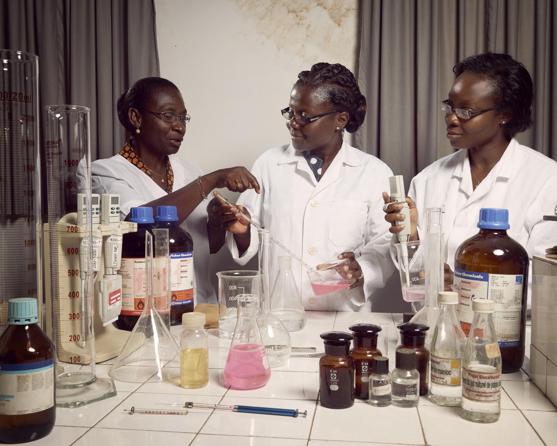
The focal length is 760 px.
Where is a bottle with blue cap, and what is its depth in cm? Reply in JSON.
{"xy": [494, 282], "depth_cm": 137.4}
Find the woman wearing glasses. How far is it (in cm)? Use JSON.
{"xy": [319, 193], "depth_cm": 231.9}
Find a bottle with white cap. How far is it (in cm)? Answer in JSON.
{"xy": [481, 367], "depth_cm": 120.2}
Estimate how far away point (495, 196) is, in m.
2.036
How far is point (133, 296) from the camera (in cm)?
159.3
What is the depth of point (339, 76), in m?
2.270
